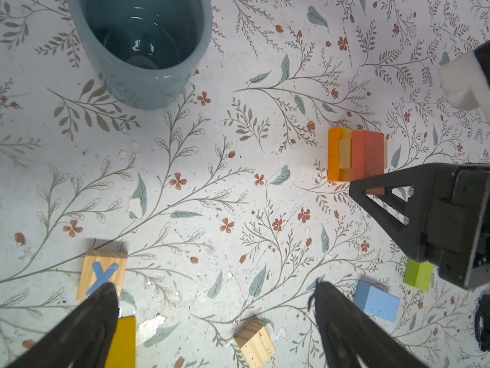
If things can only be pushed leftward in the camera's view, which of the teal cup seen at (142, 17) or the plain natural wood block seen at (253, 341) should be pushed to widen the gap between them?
the teal cup

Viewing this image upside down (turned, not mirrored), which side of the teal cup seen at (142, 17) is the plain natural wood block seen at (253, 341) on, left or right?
left

